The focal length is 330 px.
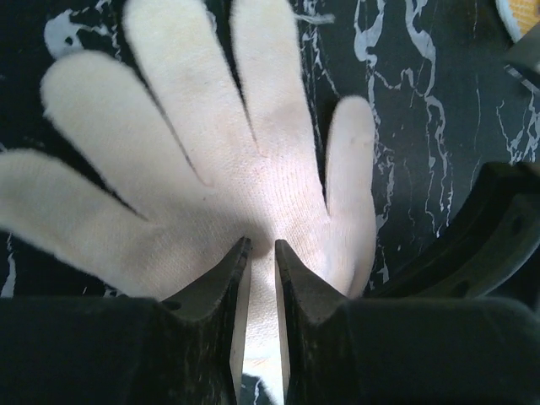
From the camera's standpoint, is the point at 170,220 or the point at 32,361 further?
the point at 170,220

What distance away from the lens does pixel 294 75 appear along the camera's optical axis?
14.7 centimetres

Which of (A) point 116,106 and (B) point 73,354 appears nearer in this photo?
(B) point 73,354

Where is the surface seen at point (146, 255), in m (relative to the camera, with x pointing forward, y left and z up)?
(0.127, 0.045, -0.019)

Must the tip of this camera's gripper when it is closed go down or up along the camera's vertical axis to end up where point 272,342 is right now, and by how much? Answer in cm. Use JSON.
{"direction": "down", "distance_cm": 4.9}

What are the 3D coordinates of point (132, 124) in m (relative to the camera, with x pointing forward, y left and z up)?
(0.117, 0.047, 0.029)

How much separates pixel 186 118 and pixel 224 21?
40 millimetres

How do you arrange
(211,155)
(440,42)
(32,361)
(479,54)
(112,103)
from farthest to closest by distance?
(479,54), (440,42), (211,155), (112,103), (32,361)

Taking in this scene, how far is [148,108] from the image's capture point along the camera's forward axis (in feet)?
0.39

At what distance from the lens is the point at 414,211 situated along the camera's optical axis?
0.707ft

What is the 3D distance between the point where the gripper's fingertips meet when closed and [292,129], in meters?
0.06

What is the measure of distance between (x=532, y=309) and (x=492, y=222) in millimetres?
37

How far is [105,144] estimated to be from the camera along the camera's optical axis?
11.4 centimetres

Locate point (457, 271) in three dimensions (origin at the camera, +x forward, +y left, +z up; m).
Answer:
(0.139, -0.082, -0.028)

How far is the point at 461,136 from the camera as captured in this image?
0.23 m

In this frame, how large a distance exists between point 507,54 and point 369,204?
15.4 centimetres

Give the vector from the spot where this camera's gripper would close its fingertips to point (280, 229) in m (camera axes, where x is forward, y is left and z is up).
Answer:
(0.008, -0.009, 0.007)

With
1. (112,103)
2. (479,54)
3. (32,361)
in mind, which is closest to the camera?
(32,361)

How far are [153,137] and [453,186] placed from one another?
0.21 metres

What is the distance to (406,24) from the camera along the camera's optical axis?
17.6cm

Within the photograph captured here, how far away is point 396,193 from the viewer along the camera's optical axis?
20.3 cm

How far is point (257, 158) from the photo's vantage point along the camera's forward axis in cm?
14.5

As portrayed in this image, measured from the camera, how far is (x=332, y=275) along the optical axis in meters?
0.17

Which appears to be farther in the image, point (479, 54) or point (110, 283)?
point (479, 54)

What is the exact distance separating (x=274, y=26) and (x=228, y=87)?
0.03 m

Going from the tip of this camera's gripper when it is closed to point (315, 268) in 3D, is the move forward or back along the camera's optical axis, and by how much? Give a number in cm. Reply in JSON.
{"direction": "forward", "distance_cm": 1.9}

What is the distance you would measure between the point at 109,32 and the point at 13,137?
4.6cm
